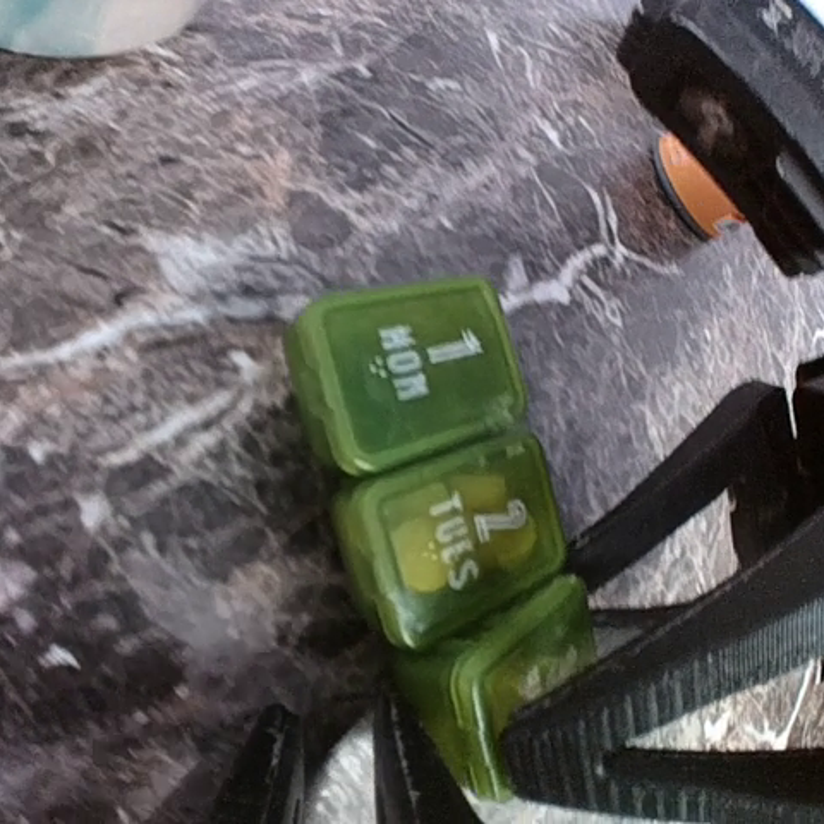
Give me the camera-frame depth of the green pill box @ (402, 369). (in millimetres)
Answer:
about 96 millimetres
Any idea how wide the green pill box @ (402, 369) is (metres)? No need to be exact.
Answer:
about 0.03 metres
